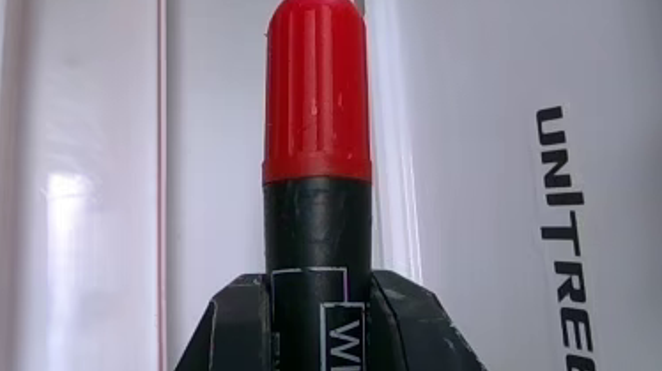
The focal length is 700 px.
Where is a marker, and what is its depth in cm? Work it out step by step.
Location: (317, 142)
Edge pixels: (269, 289), (366, 288)
Apparent size = √((366 − 269)² + (289 − 288)²) = 97 px
Real size ≈ 1.5 cm
Distance = focal length × real size ÷ apparent size = 700 × 1.5 ÷ 97 = 10.8 cm
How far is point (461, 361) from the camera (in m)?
0.093
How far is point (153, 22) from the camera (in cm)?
18.0
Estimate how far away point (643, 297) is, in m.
0.107
